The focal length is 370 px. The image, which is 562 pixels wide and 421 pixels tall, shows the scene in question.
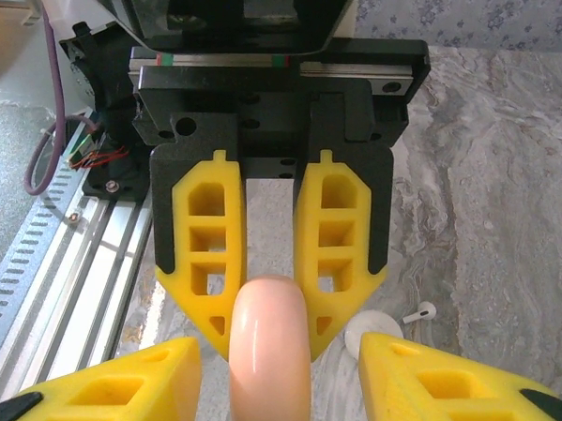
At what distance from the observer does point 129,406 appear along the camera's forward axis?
0.195 ft

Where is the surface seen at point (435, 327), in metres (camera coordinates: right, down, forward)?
(0.141, 0.107, 0.333)

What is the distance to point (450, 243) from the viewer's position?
1.270 feet

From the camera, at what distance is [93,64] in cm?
33.5

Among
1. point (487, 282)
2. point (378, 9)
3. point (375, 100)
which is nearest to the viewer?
point (375, 100)

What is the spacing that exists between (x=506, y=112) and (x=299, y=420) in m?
0.566

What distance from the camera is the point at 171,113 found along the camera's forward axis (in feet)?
0.359

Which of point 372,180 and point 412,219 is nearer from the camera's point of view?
point 372,180

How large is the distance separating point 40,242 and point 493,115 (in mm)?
584

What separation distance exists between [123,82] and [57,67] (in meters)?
0.058

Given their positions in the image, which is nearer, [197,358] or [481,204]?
[197,358]

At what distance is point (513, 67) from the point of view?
1.912 feet

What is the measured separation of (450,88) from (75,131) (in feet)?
1.733

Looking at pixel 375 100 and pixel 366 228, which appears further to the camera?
pixel 375 100

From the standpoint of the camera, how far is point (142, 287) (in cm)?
34.5

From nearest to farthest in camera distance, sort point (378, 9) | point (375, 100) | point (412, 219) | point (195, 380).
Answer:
point (195, 380), point (375, 100), point (412, 219), point (378, 9)

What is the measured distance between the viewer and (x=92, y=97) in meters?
0.359

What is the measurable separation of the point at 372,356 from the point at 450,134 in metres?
0.471

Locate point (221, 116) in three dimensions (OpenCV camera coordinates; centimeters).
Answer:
(-1.8, -2.8, 10.9)

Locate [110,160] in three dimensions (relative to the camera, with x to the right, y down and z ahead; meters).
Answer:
(-0.195, -0.057, 0.415)

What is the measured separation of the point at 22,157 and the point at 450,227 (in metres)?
0.503

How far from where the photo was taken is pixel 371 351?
8.2 centimetres

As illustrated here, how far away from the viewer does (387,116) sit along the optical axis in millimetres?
134
